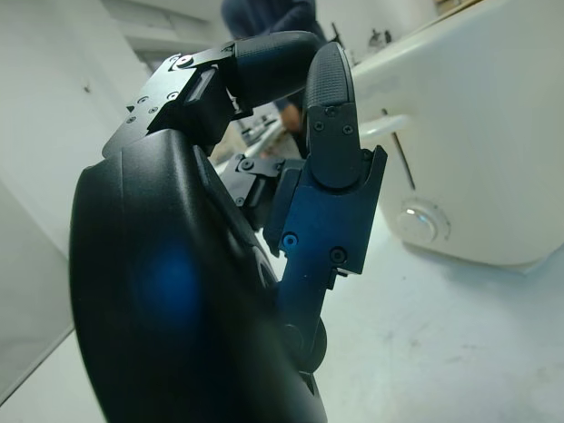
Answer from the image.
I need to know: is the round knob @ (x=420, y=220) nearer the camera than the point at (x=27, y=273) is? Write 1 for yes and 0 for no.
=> 1
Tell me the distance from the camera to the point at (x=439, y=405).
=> 0.159 meters.
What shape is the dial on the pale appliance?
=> The dial is round.
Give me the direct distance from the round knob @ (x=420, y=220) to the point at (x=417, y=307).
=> 0.069 meters.
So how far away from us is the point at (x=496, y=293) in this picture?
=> 0.193 meters.
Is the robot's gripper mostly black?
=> Yes
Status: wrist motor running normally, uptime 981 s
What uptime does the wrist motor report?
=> 981 s
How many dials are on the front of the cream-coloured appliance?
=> One
